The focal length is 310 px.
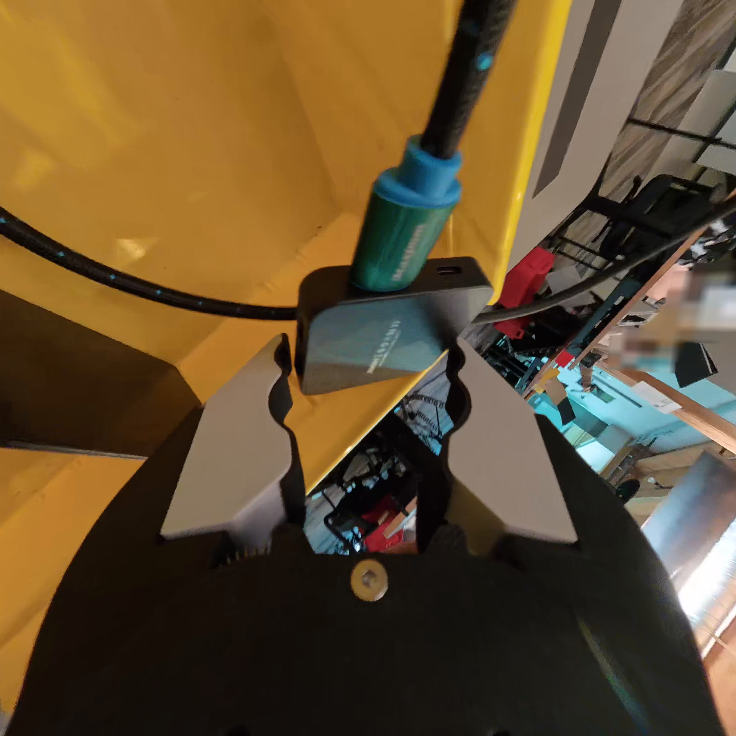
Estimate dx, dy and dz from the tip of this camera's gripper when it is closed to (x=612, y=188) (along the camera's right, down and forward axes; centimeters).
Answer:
(248.1, -180.5, 298.3)

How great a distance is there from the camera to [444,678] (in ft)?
0.132

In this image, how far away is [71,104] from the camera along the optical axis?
9.1 centimetres

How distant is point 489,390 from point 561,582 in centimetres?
5.5

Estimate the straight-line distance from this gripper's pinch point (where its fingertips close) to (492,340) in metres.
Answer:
4.005

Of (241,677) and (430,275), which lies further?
(430,275)

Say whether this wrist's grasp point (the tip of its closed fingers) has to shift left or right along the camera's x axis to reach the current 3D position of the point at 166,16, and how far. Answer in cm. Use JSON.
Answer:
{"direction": "left", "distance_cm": 6.1}

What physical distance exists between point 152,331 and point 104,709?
0.148 m

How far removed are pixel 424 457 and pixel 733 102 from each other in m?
4.891

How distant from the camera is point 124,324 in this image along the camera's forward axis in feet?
0.459

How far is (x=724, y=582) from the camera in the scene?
2459 millimetres

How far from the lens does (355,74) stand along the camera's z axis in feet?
0.339

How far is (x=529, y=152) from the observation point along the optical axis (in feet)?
0.286

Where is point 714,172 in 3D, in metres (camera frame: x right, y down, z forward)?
(5.232, -2.947, 4.660)

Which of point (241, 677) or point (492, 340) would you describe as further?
point (492, 340)

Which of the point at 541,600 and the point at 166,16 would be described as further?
the point at 166,16

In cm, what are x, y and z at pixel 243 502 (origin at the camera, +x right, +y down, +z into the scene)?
(-2.6, 2.8, 6.5)

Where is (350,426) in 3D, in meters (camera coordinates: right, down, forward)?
(-0.008, 0.026, 0.139)

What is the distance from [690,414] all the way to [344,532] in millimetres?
3827

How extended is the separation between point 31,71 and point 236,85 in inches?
2.27

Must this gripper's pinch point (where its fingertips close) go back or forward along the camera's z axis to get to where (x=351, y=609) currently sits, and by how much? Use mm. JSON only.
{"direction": "back", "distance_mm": 106}

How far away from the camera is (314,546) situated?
4.525 metres

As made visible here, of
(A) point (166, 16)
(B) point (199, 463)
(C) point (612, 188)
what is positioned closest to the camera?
(B) point (199, 463)

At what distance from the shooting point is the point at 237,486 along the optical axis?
68mm

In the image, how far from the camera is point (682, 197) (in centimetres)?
203.7

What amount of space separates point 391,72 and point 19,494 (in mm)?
246

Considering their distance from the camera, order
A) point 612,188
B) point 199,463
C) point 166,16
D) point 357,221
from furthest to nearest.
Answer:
1. point 612,188
2. point 357,221
3. point 166,16
4. point 199,463
